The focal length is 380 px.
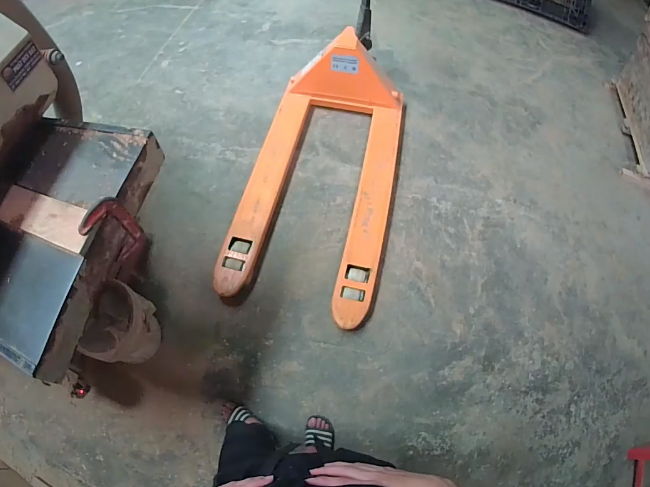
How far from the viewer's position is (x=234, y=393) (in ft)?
4.917

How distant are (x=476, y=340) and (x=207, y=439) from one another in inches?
49.24

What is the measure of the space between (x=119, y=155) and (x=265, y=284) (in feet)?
3.227

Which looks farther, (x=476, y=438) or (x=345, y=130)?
(x=345, y=130)

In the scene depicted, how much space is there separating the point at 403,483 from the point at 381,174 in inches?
61.77

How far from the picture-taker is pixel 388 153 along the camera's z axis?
1905 millimetres

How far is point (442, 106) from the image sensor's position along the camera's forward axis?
225.3cm

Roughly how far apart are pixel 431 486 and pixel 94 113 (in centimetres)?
286.4

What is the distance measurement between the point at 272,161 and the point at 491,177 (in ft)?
4.021

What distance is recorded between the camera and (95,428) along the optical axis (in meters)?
1.390

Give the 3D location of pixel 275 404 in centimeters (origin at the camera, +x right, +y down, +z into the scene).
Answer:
(-18.3, 67.6, 148.7)

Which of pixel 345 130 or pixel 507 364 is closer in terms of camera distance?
pixel 507 364

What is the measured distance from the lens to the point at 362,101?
6.822 ft

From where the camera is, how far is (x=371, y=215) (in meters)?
1.769

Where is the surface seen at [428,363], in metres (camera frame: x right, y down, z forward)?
(0.462, 0.527, 1.585)

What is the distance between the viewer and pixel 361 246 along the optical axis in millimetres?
1707

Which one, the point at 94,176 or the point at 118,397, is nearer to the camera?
the point at 94,176

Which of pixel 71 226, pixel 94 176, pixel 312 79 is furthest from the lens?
pixel 312 79

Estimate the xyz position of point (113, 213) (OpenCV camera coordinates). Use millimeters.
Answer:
(-484, -60, 784)

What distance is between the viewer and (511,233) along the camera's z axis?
6.095 feet

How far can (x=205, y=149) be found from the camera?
2.096 metres

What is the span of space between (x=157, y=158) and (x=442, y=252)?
1.363 meters

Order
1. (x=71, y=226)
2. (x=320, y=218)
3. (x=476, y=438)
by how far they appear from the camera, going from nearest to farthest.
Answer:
(x=71, y=226)
(x=476, y=438)
(x=320, y=218)
